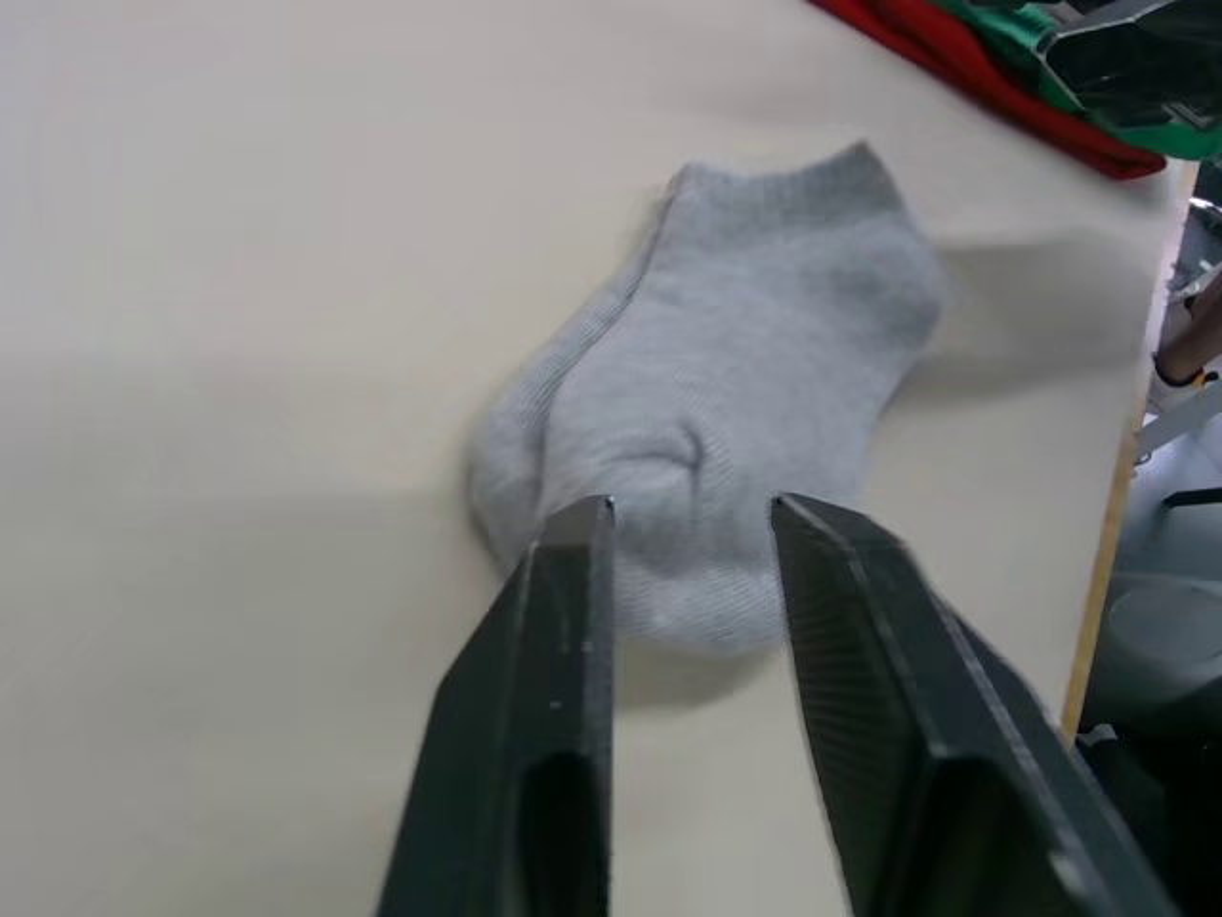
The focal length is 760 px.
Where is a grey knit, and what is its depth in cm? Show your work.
Location: (707, 352)
Edge pixels: (587, 306), (865, 449)
Span in the image = √((865 - 587)² + (449 - 306)²) = 313 px
Actual span ≈ 7.8 cm
Depth = focal length · actual span / span in the image = 760 · 7.8 / 313 = 18.9 cm
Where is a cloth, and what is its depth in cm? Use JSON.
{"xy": [919, 29], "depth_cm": 35.1}
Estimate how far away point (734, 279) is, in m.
0.208
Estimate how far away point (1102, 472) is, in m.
0.228
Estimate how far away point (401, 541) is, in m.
0.143
